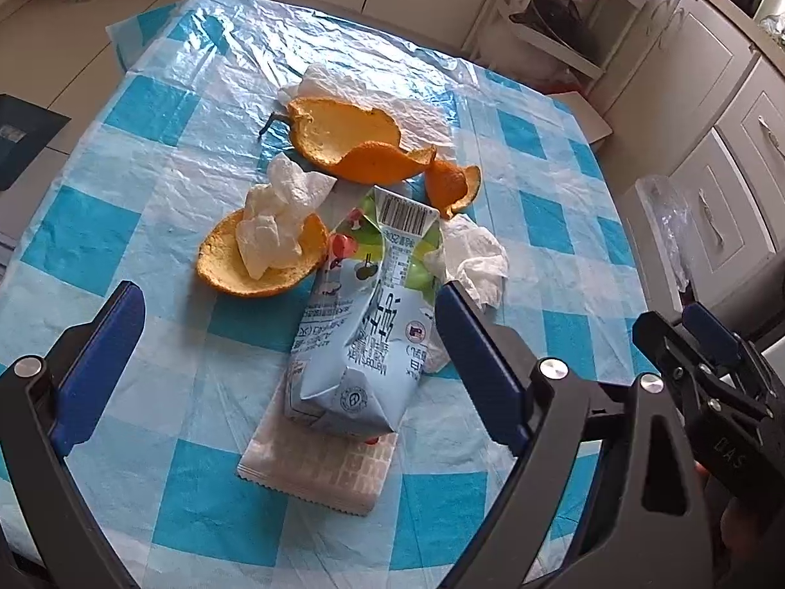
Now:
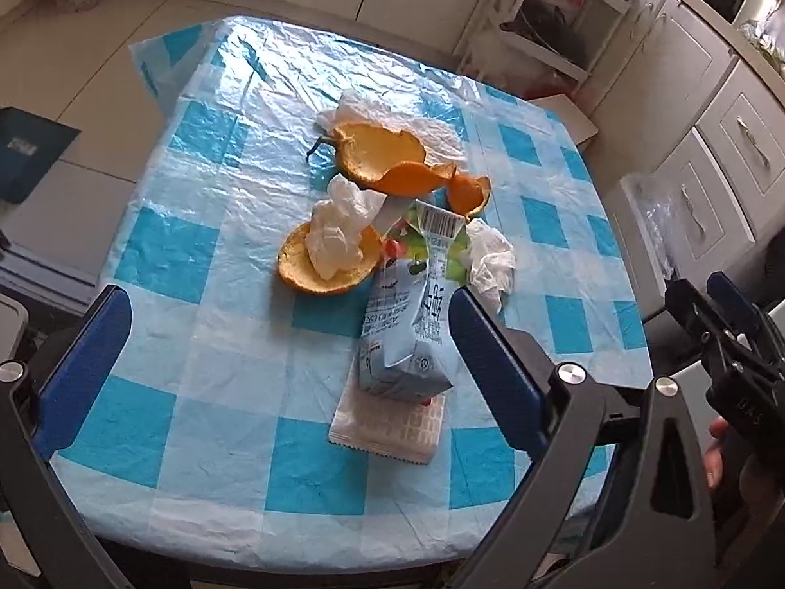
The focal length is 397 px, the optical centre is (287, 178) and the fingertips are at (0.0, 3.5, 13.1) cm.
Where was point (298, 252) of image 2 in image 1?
[227, 244]
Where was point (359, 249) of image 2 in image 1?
[297, 244]
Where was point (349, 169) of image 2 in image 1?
[305, 151]
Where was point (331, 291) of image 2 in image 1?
[255, 294]
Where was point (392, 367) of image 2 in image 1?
[309, 400]
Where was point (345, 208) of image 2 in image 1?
[282, 193]
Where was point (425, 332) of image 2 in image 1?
[363, 357]
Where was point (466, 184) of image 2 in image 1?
[447, 172]
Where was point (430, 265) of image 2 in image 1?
[384, 269]
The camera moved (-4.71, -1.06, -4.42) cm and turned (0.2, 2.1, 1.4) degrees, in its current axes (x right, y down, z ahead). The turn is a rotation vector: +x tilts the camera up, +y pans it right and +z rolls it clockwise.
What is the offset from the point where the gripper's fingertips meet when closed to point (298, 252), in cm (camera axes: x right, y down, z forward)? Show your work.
Match in image 1: (227, 244)
Lens distortion: small
With the camera's turn undone = (227, 244) rotated by (-0.2, -2.1, -1.4) degrees = (214, 247)
Disparity in x = 214 - 298 = -84 px
Pixels from centre = 214 - 287 = -73 px
Depth = (focal length * move right - pixels from centre * move ahead) / disparity = (397 * (-4.71) - (-73) * (-4.42)) / (-84) = (-1869.87 - 322.66) / (-84) = -2192.53 / (-84) = 26.1 cm
Right of the camera = (x - centre x) * depth / focal length = (298 - 287) * 26.1 / 397 = 0.7 cm
Down from the camera = (y - centre y) * depth / focal length = (252 - 178) * 26.1 / 397 = 4.9 cm
From the fingertips = (right, down, depth) - fingertips = (0.7, 4.9, 26.1) - (0.0, 3.5, 13.1) = (0.7, 1.4, 13.0) cm
Between the fingers? no
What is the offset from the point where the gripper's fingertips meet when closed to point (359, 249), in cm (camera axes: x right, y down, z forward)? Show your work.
Match in image 1: (297, 244)
Lens distortion: small
With the camera's turn undone = (297, 244) rotated by (-0.2, -2.1, -1.4) degrees = (284, 245)
Disparity in x = 284 - 359 = -75 px
Pixels from centre = 284 - 287 = -3 px
Depth = (focal length * move right - pixels from centre * move ahead) / disparity = (397 * (-4.71) - (-3) * (-4.42)) / (-75) = (-1869.87 - 13.26) / (-75) = -1883.13 / (-75) = 25.1 cm
Right of the camera: about 4.7 cm
Down from the camera: about 4.6 cm
From the fingertips = (right, down, depth) - fingertips = (4.7, 4.6, 25.1) - (0.0, 3.5, 13.1) = (4.7, 1.1, 12.0) cm
Between the fingers? no
